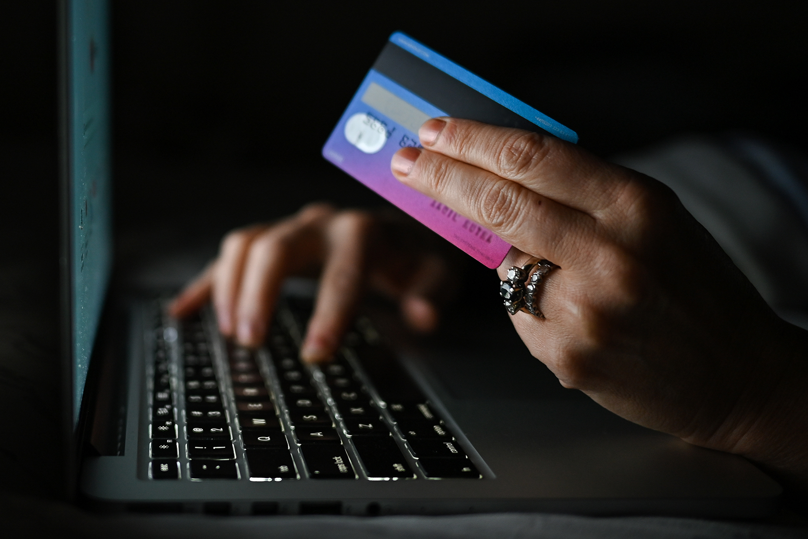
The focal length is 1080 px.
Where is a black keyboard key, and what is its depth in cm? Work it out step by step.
Pixel: (449, 468)
Opposite edges: (421, 466), (479, 472)
Apparent size = √((479 - 421)² + (472 - 466)²) = 58 px
Real size ≈ 1.9 cm
Distance from the camera = focal length · real size / apparent size = 1080 · 1.9 / 58 = 35.4 cm
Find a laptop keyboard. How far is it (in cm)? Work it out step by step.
Pixel: (290, 410)
Opposite edges: (149, 388), (460, 443)
Apparent size = √((460 - 149)² + (443 - 388)²) = 316 px
Real size ≈ 11.5 cm
Distance from the camera = focal length · real size / apparent size = 1080 · 11.5 / 316 = 39.3 cm
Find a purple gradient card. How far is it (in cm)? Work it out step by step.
Pixel: (400, 121)
Opposite edges: (373, 65), (509, 246)
Apparent size = √((509 - 373)² + (246 - 65)²) = 226 px
Real size ≈ 8.4 cm
Distance from the camera = focal length · real size / apparent size = 1080 · 8.4 / 226 = 40.1 cm
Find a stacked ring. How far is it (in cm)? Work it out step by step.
Pixel: (524, 287)
Opposite edges: (510, 313), (542, 259)
Apparent size = √((542 - 510)² + (313 - 259)²) = 63 px
Real size ≈ 2.1 cm
Distance from the camera = focal length · real size / apparent size = 1080 · 2.1 / 63 = 36.0 cm
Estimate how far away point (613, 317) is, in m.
0.355
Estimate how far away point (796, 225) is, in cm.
59.3
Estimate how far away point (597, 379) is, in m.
0.364
